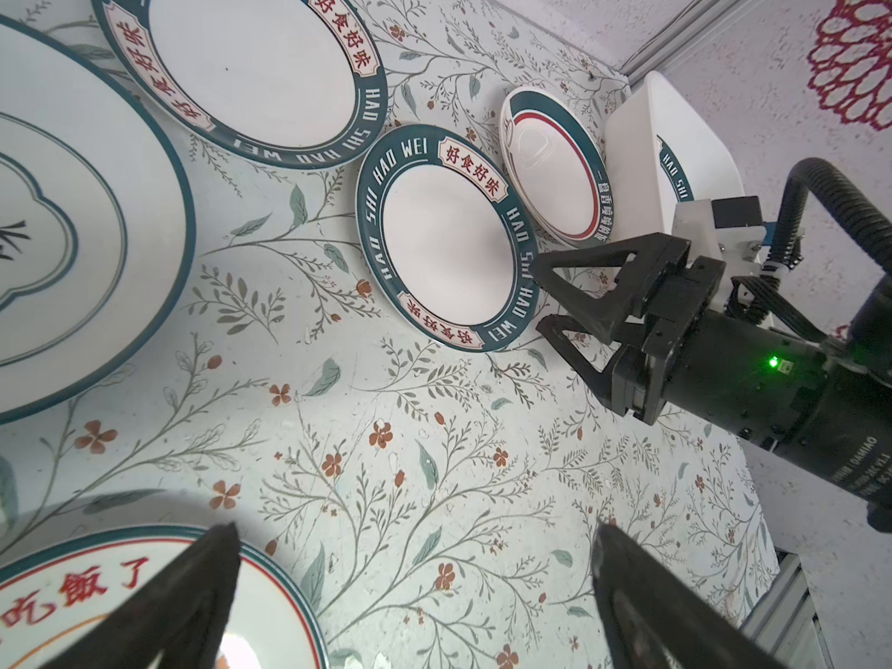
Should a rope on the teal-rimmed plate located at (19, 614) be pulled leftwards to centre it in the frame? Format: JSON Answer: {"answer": "no"}
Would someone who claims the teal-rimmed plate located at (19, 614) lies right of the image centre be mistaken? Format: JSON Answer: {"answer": "yes"}
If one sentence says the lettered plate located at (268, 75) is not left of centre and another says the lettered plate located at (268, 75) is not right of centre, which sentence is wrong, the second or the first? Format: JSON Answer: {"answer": "the first"}
